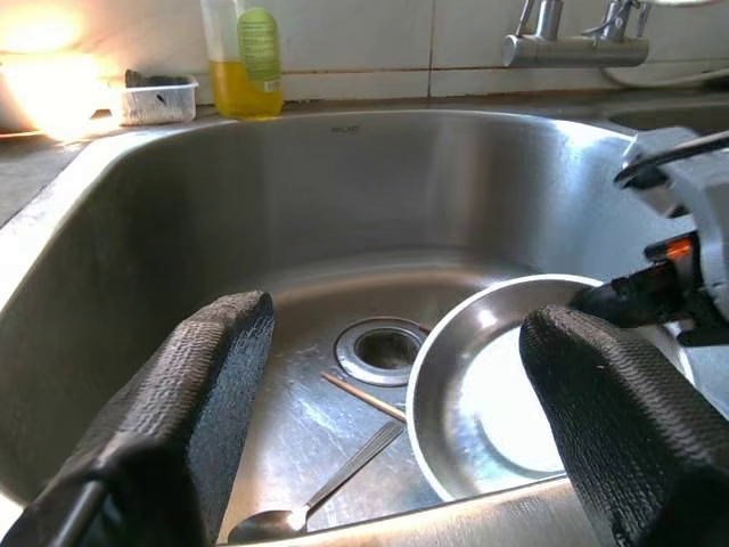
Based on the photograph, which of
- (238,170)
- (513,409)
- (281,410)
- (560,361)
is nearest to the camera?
(560,361)

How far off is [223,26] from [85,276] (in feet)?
0.941

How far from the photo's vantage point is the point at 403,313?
514 millimetres

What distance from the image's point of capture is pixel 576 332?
8.2 cm

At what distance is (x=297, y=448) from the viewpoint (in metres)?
0.355

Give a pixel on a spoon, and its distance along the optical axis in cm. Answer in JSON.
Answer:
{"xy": [300, 515], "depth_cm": 30.8}

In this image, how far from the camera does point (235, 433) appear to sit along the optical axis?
77mm

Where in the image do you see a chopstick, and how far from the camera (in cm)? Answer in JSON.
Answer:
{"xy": [361, 393], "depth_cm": 40.8}

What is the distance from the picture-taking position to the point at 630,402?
0.215 feet

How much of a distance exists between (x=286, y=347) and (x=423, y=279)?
0.185m

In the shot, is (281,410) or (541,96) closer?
(281,410)

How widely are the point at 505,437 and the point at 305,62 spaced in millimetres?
421

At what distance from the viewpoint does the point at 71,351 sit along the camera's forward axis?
20.3cm

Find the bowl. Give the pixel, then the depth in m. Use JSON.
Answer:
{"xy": [502, 398], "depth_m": 0.343}

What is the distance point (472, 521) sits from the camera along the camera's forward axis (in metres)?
0.093

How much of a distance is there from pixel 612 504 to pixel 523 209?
1.526 ft

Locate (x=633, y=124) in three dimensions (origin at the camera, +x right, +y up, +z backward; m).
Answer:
(0.306, 0.170, -0.529)

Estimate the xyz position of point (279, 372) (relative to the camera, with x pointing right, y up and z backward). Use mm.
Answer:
(-81, -92, -429)

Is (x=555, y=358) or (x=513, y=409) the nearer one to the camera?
(x=555, y=358)

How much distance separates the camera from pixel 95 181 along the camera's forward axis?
29.0 cm
